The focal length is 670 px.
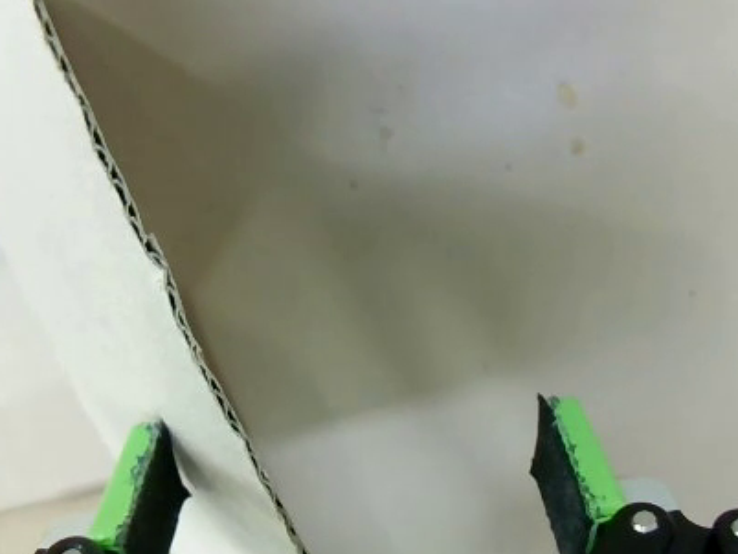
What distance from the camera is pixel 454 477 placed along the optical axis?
12.79 inches

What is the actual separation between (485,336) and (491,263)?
0.113ft

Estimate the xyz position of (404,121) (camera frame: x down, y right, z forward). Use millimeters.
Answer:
(-65, 15, 274)

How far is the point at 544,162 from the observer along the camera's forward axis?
0.276m

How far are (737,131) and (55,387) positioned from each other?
0.354 metres

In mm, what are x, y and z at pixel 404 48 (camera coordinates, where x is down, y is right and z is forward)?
(-94, 15, 265)

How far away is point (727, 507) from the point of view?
12.72 inches

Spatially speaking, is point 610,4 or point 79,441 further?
point 79,441

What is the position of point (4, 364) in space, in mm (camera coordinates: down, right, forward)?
(47, -193, 318)

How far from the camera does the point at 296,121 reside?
27.7 centimetres

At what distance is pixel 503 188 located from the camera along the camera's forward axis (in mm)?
280

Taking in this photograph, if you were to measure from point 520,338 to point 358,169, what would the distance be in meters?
0.105

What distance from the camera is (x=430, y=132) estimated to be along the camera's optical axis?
27.5 cm

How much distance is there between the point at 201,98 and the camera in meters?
0.276

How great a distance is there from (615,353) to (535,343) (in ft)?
0.132

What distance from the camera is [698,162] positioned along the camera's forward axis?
10.65 inches

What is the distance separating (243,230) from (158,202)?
0.041m

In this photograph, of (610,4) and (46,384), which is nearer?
(610,4)

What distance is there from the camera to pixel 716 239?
280 mm

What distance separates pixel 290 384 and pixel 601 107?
7.44 inches
